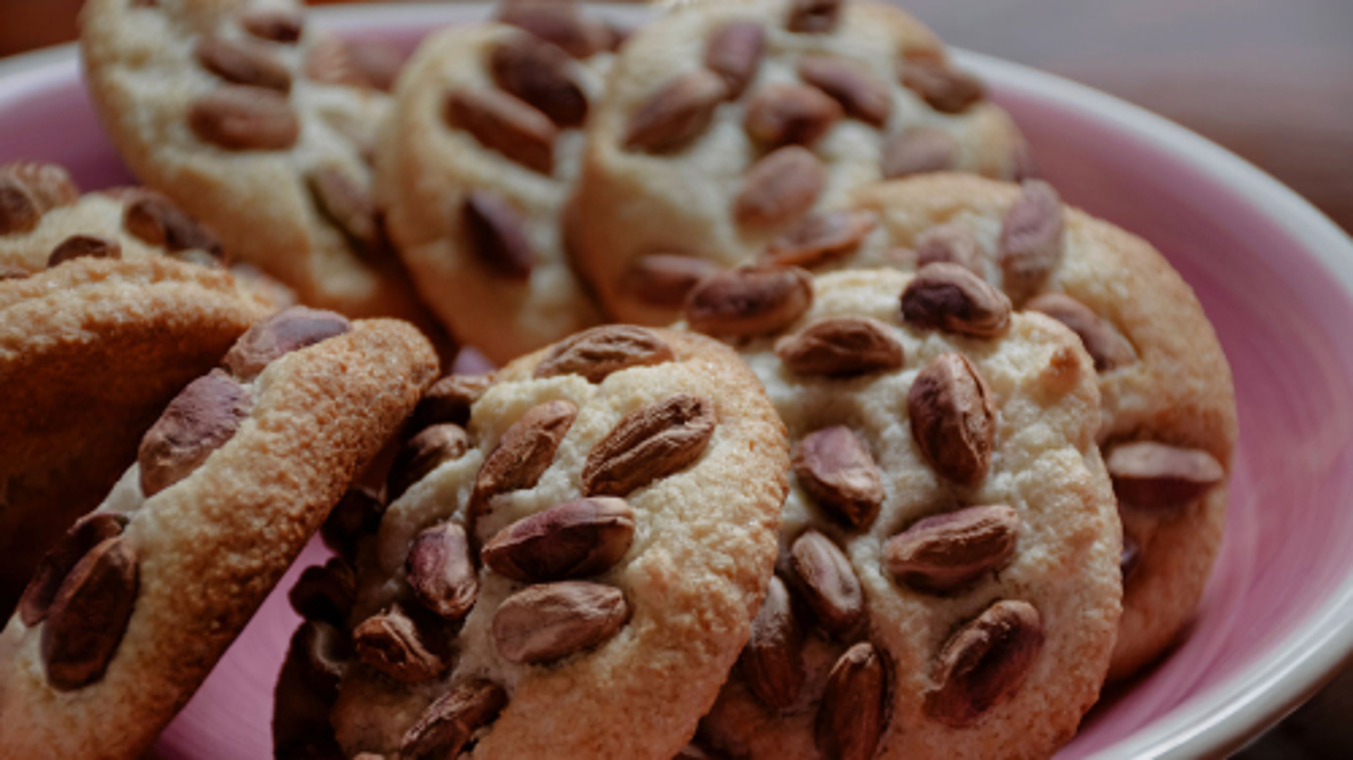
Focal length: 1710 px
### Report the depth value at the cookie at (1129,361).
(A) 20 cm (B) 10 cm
A

